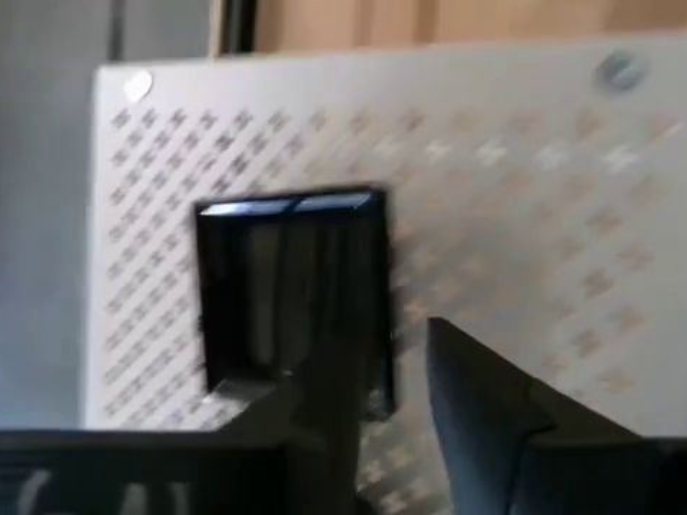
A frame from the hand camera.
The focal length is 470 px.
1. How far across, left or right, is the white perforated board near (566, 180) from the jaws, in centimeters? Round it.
Right by 4 centimeters
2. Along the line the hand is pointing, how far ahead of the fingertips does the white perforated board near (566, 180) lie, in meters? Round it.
Around 0.02 meters
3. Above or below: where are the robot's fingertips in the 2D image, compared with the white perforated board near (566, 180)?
Below
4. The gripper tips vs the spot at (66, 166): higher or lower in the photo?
Lower
